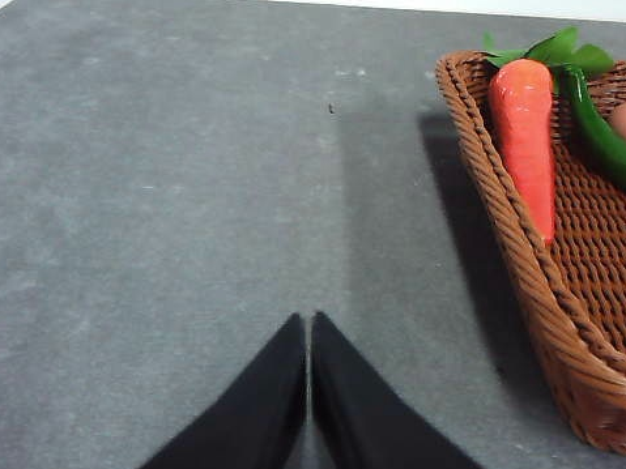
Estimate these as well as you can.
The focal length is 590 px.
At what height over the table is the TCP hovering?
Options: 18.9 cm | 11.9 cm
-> 11.9 cm
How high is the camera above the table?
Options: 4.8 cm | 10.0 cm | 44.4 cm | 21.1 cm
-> 21.1 cm
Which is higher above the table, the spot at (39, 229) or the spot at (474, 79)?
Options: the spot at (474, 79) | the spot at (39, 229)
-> the spot at (474, 79)
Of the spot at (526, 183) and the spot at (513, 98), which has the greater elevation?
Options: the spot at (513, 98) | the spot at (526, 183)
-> the spot at (513, 98)
